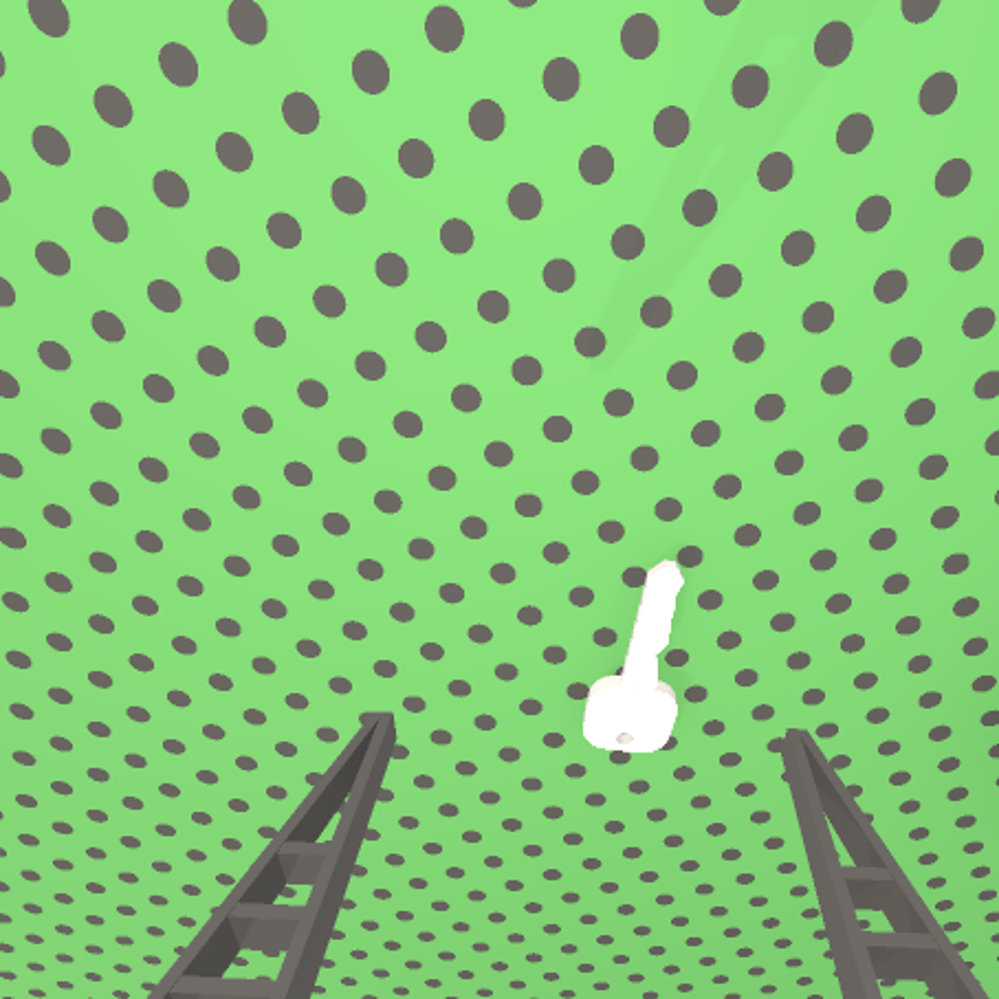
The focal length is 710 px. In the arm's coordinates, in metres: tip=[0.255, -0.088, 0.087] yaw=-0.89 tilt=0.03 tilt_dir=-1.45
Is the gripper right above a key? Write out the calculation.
Key: pixel (639, 692)
Going straight down, the gripper lands at: (588, 591)
Gap right in the picture ~ 0.012 m
Gap up in the picture ~ -0.024 m
Picture right, in the arm's axes = (cos(yaw), sin(yaw)) = (cos(-0.89), sin(-0.89)) = (0.629, -0.777)
Picture up, in the arm's axes = (-sin(yaw), cos(yaw)) = (0.777, 0.629)
Move = gap right * picture right + gap up * picture up = 0.012 * (0.629, -0.777) + (-0.024) * (0.777, 0.629) = (-0.011, -0.024) m
Target = tip + move = (0.255, -0.088) + (-0.011, -0.024) = (0.244, -0.112) m
Length of the move = sqrt((-0.011)**2 + (-0.024)**2) = 0.026 m
Lined up (within 0.02 m)? 0.026 >= 0.02, so no
